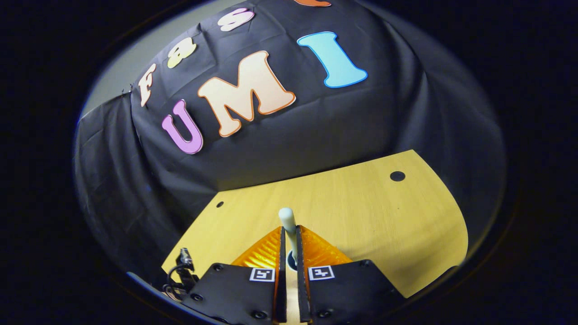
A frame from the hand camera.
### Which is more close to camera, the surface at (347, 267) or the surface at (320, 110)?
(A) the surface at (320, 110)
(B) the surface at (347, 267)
(B) the surface at (347, 267)

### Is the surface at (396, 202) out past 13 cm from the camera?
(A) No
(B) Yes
(B) Yes

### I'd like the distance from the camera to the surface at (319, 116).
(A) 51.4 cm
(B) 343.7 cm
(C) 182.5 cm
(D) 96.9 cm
(A) 51.4 cm

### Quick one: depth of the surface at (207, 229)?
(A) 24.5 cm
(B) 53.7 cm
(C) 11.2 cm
(B) 53.7 cm

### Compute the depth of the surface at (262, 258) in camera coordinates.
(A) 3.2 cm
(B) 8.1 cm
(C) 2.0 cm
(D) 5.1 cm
(B) 8.1 cm

